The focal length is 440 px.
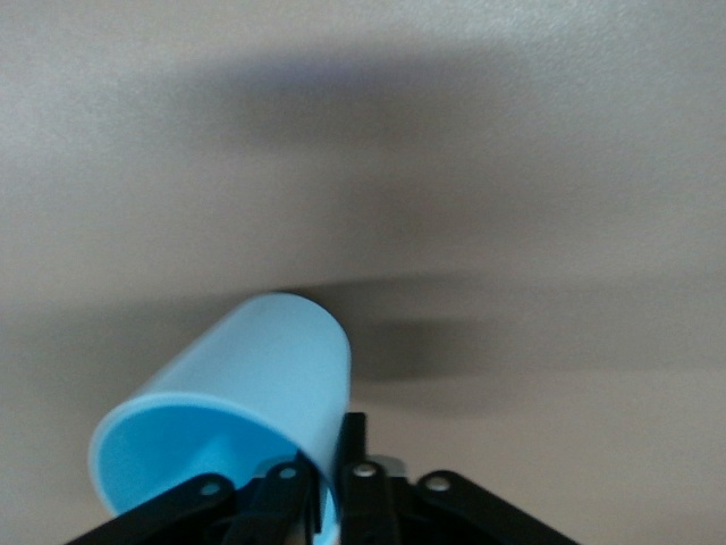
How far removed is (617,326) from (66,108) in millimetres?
238

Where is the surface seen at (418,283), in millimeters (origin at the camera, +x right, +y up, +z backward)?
(22, -4, -183)

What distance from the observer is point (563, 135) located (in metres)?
0.151

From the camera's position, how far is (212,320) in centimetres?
20.7

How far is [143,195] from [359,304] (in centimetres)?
10.2

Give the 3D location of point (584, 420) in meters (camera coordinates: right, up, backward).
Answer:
(0.101, -0.067, -0.201)

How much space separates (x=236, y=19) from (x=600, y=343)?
0.615 feet

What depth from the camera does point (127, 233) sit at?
0.193 m

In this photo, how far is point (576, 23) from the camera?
0.136 meters

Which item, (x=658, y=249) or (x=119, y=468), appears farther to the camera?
(x=658, y=249)

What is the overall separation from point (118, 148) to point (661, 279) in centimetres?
22.1

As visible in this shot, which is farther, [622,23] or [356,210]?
[356,210]

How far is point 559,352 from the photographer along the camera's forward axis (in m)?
0.187

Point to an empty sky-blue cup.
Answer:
(227, 414)

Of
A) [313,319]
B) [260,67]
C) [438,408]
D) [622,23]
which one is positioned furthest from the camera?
[438,408]

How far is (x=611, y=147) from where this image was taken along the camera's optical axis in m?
0.150

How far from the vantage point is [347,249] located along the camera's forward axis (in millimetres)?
181

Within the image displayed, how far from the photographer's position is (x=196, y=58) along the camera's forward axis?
157 millimetres
